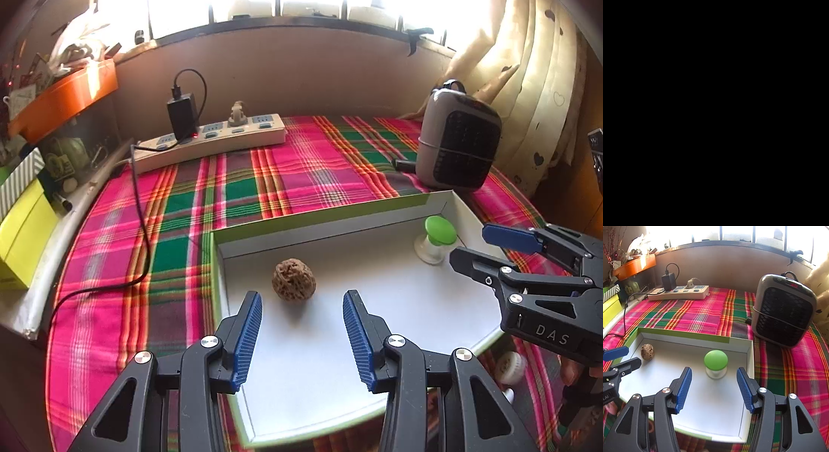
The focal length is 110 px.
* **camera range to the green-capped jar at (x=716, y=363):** 14.1 cm
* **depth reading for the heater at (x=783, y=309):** 14.7 cm
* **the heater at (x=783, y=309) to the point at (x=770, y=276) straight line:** 6.0 cm
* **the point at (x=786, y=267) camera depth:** 29.7 cm
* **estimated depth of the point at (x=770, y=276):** 13.8 cm
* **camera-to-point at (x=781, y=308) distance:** 14.8 cm
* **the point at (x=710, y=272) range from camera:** 43.0 cm
